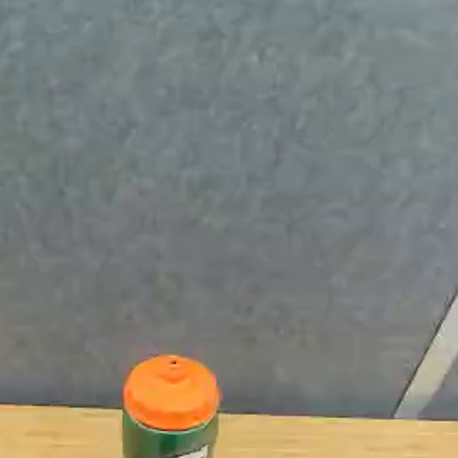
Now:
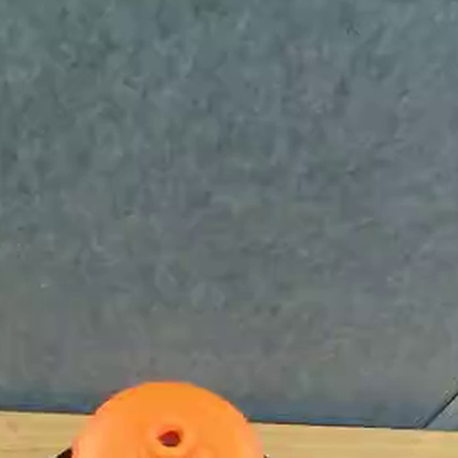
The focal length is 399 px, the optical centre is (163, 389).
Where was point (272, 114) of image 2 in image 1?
[235, 162]
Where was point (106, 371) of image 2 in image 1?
[118, 368]
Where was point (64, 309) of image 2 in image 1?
[88, 310]
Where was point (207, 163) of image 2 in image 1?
[193, 195]
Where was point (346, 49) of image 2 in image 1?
[277, 121]
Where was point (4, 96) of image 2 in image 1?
[60, 151]
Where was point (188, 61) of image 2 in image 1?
[179, 129]
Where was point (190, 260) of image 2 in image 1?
[184, 267]
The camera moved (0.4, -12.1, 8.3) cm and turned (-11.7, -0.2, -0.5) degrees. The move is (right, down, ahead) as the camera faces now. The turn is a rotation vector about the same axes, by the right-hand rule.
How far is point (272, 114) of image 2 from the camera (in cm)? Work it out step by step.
Same point in image 1: (235, 162)
Lens distortion: small
With the camera's turn undone = (235, 162) rotated by (11.7, 0.2, 0.5) degrees = (251, 39)
Shift in y = 39 - 114 = -75 px
Pixels from centre = 39 - 389 = -350 px
Depth = (focal length * move down - pixels from centre * move ahead) / shift = (399 * (-12.1) - (-350) * 8.3) / (-75) = (-4827.9 - (-2905)) / (-75) = -1922.9 / (-75) = 25.6 cm
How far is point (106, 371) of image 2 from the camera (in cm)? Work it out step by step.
Same point in image 1: (118, 368)
Lens distortion: small
With the camera's turn undone = (118, 368) rotated by (11.7, 0.2, 0.5) degrees = (119, 284)
Shift in y = 284 - 371 = -87 px
Pixels from centre = 284 - 389 = -105 px
Depth = (focal length * move down - pixels from centre * move ahead) / shift = (399 * (-12.1) - (-105) * 8.3) / (-87) = (-4827.9 - (-871.5)) / (-87) = -3956.4 / (-87) = 45.5 cm
